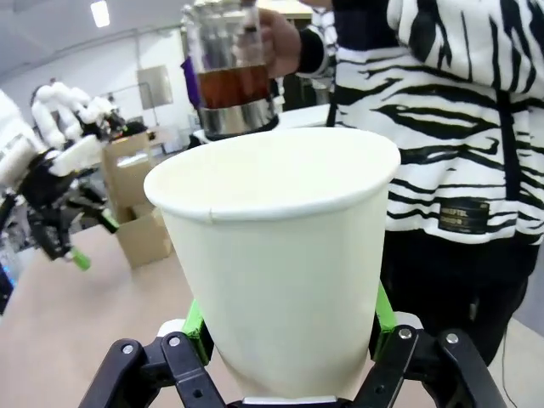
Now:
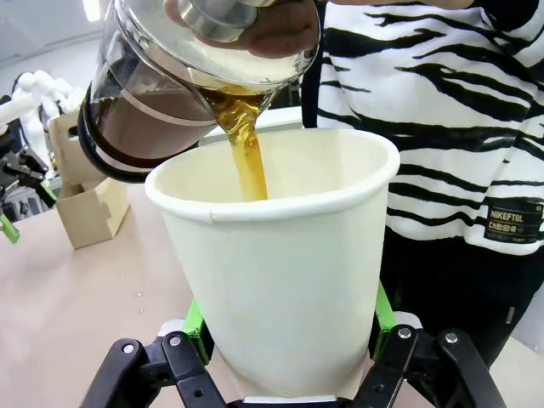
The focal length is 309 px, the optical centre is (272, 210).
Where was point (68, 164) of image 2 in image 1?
[120, 190]
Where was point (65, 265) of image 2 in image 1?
[128, 283]
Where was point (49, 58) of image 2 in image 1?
[60, 65]
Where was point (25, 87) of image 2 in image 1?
[44, 100]
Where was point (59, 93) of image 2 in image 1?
[78, 104]
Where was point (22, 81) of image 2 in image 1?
[41, 94]
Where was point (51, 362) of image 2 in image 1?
hidden
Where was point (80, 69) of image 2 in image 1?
[92, 74]
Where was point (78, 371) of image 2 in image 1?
hidden
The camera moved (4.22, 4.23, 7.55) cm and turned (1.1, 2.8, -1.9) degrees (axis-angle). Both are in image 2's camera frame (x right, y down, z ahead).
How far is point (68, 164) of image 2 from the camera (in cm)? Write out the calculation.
Match in image 1: (120, 190)
Lens distortion: too large to triangulate
Estimated depth ~ 47.6 cm
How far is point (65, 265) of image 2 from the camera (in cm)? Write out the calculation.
Match in image 1: (128, 283)
Lens distortion: too large to triangulate
Estimated depth ~ 40.5 cm
